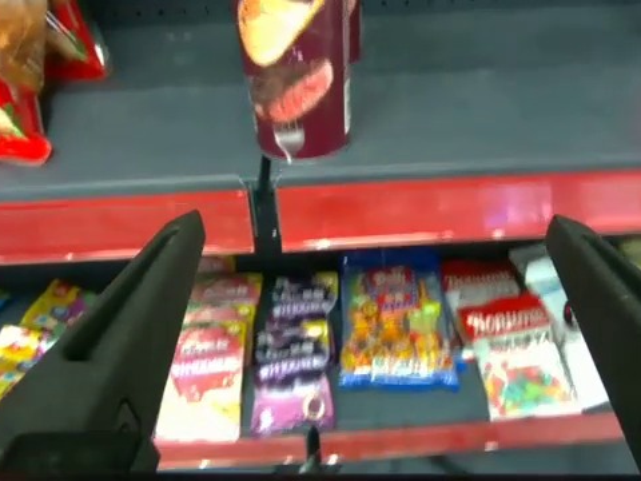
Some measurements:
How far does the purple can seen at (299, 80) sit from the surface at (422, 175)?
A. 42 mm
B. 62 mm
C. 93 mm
C
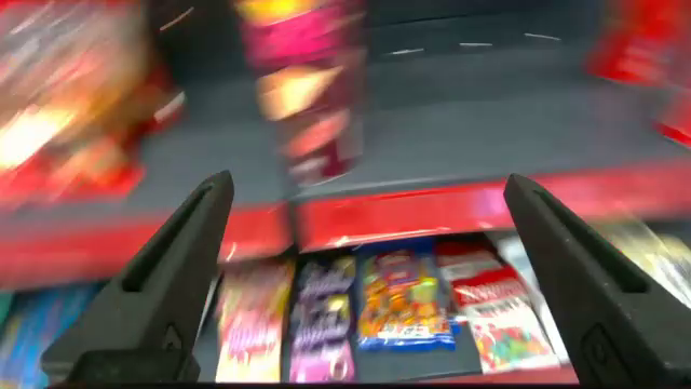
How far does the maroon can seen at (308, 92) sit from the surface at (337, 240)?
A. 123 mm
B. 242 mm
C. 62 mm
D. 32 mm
A
